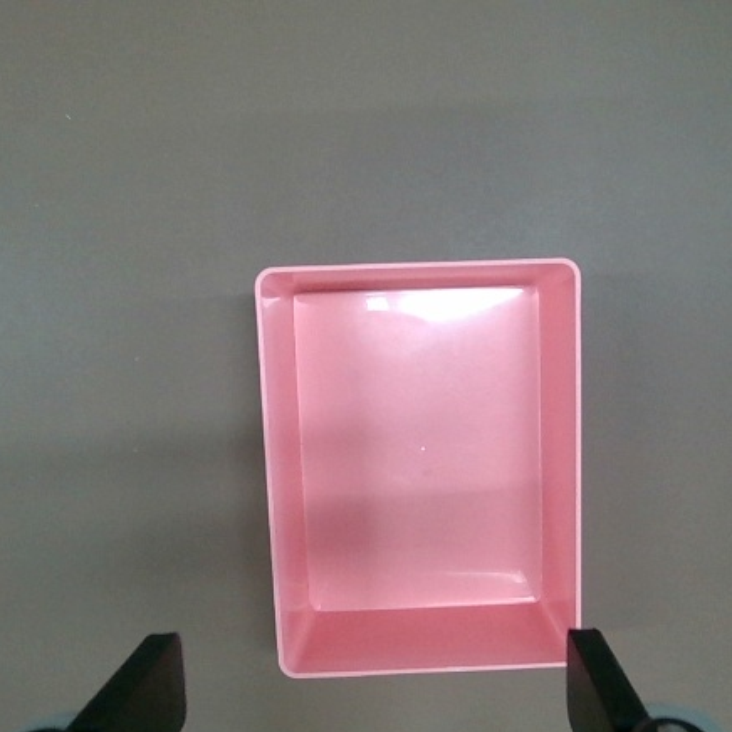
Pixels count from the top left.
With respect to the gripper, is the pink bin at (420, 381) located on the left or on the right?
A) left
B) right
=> B
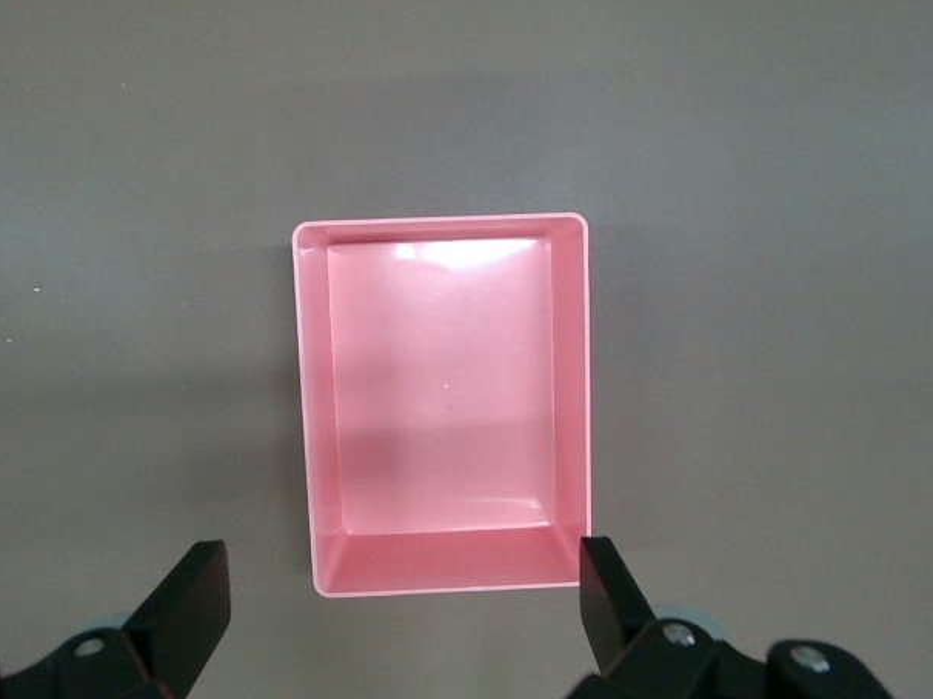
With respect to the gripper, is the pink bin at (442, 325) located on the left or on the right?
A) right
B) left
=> A
